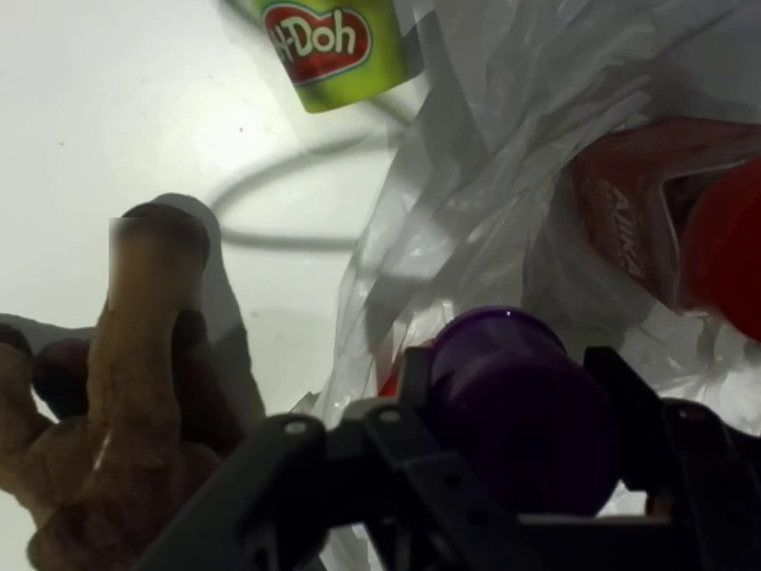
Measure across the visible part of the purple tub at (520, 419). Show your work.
Physical size: about 6.1 cm
Edges: (441, 334), (610, 496)
Apparent size = sqrt((610 - 441)^2 + (496 - 334)^2) = 234 px
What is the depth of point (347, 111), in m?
0.221
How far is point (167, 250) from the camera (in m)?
0.209
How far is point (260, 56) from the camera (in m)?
0.215
